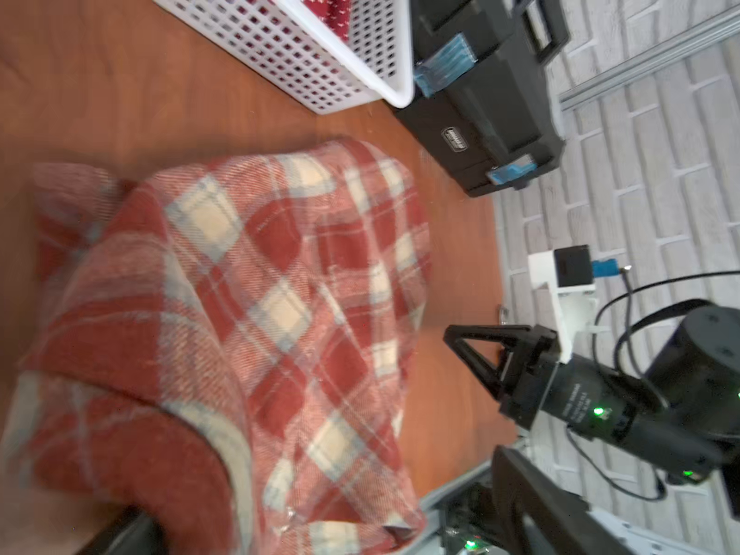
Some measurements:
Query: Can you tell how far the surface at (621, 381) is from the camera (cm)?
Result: Close to 27.6 cm.
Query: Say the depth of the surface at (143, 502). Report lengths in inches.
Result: 2.6 in from the camera.
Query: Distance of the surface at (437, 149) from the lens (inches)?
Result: It's 21.4 in away.
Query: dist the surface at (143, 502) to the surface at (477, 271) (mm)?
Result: I'd say 620 mm.
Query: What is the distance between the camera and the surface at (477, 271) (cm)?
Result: Approximately 62.5 cm.
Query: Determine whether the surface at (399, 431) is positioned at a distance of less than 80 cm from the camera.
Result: yes
